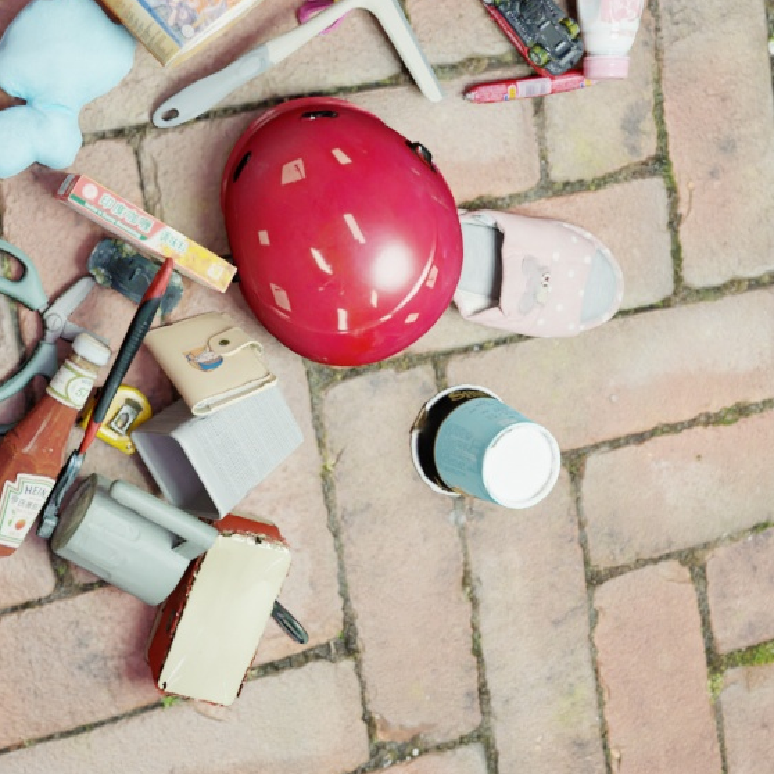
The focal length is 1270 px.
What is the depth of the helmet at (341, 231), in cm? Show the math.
Edges: (341, 98), (341, 367)
Physical size: about 22.9 cm
Size in the image = 367 - 98 = 269 px
Distance = focal length * physical size / size in the image = 1270 * 22.9 / 269 = 108.1 cm
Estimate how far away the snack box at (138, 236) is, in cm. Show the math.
Edges: (61, 182), (230, 284)
Physical size: about 16.9 cm
Size in the image = sqrt((230 - 61)^2 + (284 - 182)^2) = 197 px
Distance = focal length * physical size / size in the image = 1270 * 16.9 / 197 = 108.9 cm
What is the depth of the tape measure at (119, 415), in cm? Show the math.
Edges: (81, 419), (135, 447)
Physical size: about 5.5 cm
Size in the image = sqrt((135 - 81)^2 + (447 - 419)^2) = 61 px
Distance = focal length * physical size / size in the image = 1270 * 5.5 / 61 = 114.5 cm
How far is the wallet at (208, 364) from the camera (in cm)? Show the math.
Edges: (171, 383), (257, 341)
Physical size: about 8.4 cm
Size in the image = sqrt((257 - 171)^2 + (383 - 341)^2) = 96 px
Distance = focal length * physical size / size in the image = 1270 * 8.4 / 96 = 111.1 cm
